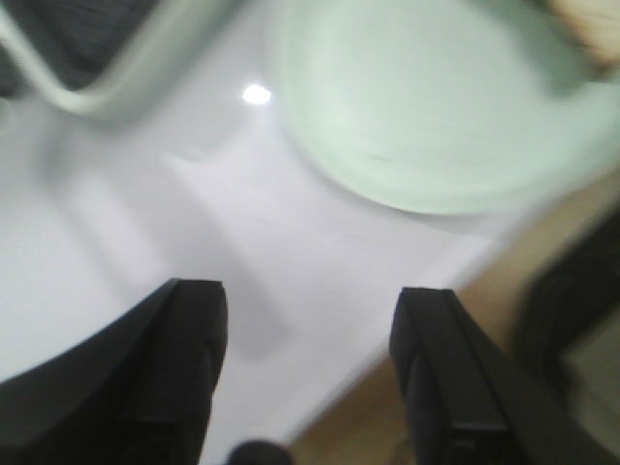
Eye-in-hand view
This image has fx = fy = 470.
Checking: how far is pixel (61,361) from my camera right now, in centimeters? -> 7.7
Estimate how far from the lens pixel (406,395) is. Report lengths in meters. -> 0.101
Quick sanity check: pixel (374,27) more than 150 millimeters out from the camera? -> Yes.
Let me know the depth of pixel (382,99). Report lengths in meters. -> 0.240
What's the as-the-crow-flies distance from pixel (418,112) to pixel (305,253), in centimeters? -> 9.3
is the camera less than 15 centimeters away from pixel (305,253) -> No.
